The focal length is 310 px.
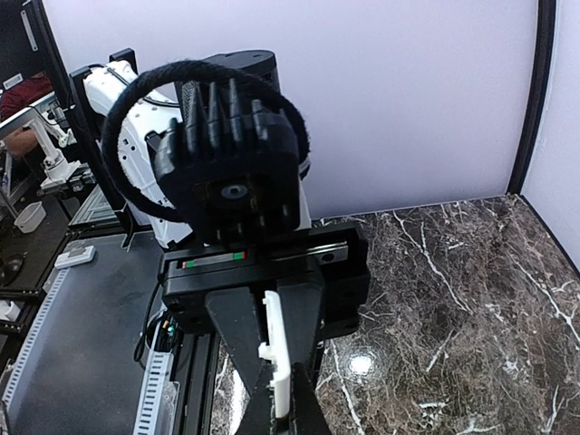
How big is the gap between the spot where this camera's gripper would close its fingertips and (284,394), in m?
0.022

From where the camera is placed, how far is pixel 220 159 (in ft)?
0.251

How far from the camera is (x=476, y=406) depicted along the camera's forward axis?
12.66 inches

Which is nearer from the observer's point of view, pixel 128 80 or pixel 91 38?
pixel 128 80

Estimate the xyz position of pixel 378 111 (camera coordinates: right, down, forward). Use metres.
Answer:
(0.190, -0.210, 0.565)

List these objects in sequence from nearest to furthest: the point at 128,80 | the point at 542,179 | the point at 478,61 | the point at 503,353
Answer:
the point at 128,80 → the point at 503,353 → the point at 478,61 → the point at 542,179

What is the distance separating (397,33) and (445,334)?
1.709ft

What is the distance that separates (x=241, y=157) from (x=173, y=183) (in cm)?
2.3

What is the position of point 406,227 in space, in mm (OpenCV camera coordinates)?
(261, 18, 615)

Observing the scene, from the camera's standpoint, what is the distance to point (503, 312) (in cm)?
41.9

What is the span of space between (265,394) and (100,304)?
25.63 inches

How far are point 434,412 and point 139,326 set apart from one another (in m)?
0.521

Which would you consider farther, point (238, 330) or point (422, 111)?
point (422, 111)

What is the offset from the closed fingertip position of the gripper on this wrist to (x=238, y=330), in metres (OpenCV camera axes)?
(-0.018, -0.006, 0.027)

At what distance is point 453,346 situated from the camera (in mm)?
402

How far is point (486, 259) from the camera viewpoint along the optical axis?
0.508 meters

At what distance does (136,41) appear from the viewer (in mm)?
464

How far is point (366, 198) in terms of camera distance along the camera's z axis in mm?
699

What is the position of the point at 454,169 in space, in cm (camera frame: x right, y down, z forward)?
(40.6, -11.4, 64.8)

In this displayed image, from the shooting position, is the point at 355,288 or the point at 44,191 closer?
the point at 355,288

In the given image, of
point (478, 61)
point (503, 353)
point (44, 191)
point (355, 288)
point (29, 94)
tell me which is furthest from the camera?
point (44, 191)

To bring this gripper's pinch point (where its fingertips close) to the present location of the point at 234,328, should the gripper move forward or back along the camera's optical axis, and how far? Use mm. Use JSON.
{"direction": "forward", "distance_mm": 28}

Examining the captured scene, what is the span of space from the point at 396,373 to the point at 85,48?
78.4cm

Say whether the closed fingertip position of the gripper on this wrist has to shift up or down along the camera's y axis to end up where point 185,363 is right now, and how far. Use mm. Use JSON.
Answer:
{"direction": "down", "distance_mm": 187}

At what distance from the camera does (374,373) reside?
40.1 cm

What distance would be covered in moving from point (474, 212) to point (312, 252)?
2.062 ft

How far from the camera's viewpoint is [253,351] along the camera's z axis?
0.373 ft
